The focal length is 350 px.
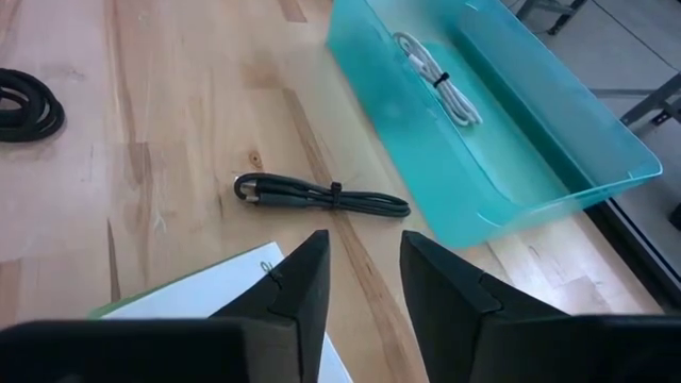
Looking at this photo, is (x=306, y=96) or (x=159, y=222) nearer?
(x=159, y=222)

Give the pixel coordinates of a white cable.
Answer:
(434, 77)

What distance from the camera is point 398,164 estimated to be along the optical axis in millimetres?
261

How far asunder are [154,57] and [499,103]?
1.059 feet

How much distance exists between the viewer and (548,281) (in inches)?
9.73

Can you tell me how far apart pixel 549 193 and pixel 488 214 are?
151mm

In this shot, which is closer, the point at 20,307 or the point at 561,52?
the point at 20,307

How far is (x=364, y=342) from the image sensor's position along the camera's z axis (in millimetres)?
184

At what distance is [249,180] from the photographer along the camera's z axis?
0.659 ft

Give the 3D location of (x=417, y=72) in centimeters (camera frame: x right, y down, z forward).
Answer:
(5.0, -7.7, 22.5)

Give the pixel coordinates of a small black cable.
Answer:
[319,196]

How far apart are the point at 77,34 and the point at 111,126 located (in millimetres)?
89

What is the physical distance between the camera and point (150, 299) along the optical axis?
0.151m

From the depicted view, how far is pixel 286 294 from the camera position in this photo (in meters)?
0.066

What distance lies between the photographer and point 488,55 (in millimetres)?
369

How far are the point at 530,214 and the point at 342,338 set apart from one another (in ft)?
0.426

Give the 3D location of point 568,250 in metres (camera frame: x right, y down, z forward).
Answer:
(0.180, 0.047, 0.271)

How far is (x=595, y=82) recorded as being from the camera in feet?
9.223
